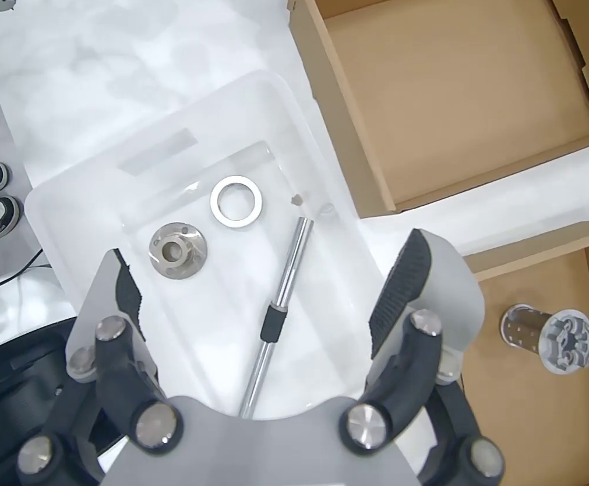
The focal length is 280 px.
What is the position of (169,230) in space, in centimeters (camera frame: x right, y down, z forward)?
(-11.7, -0.9, 25.3)

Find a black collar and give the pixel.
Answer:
[273, 324]

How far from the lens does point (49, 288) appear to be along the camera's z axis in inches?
19.79

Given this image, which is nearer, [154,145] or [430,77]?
[154,145]

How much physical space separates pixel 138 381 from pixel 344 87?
8.83 inches

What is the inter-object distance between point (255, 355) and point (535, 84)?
0.411m

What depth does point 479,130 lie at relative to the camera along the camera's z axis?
28.0 centimetres

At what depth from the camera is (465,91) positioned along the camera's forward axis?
0.913 feet

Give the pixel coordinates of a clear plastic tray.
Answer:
(279, 86)

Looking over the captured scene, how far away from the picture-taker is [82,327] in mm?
82

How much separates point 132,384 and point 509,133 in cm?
37.0

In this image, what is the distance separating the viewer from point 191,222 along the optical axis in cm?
27.2

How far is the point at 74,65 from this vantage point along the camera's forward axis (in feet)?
0.828

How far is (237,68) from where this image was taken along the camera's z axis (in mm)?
264

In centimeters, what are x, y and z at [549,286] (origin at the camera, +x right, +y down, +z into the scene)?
(26.5, 4.7, 29.5)

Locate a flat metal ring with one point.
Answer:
[214, 201]

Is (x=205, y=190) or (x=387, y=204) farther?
(x=205, y=190)

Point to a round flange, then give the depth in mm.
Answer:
(194, 248), 264 mm

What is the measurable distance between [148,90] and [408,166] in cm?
27.6

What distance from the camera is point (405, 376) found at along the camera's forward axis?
0.234ft

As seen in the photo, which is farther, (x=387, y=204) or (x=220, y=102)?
(x=387, y=204)
